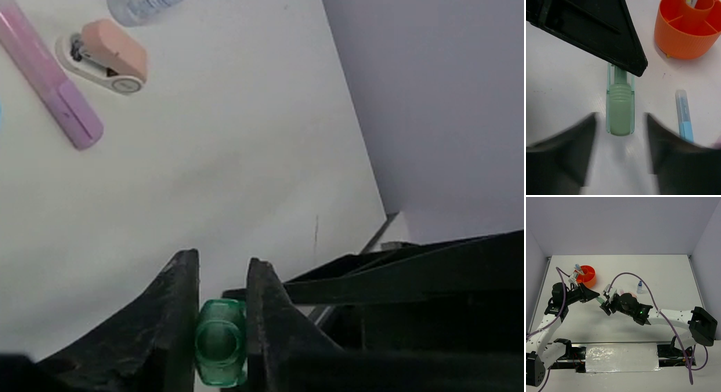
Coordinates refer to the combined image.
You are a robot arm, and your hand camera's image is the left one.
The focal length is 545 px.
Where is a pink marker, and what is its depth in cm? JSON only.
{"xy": [39, 65], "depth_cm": 34.6}
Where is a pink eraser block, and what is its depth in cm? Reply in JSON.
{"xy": [109, 59], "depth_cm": 37.1}
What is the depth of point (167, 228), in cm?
43.3
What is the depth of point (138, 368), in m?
0.073
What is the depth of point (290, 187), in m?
0.606
